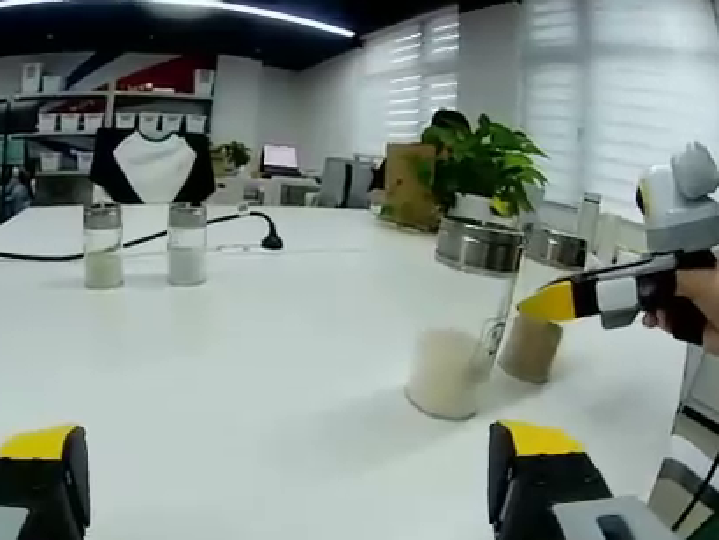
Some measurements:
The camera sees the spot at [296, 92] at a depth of five hundred ten centimetres.
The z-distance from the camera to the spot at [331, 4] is three hundred thirty-two centimetres.
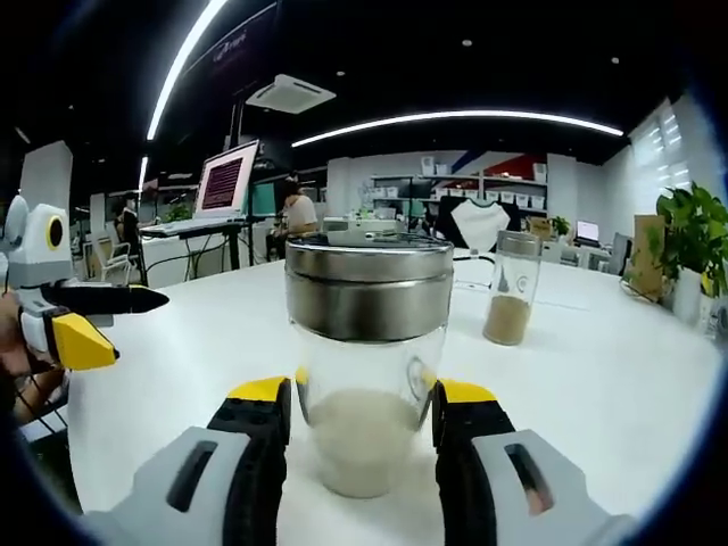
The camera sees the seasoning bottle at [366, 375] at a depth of six centimetres.
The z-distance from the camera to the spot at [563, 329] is twenty-four centimetres.
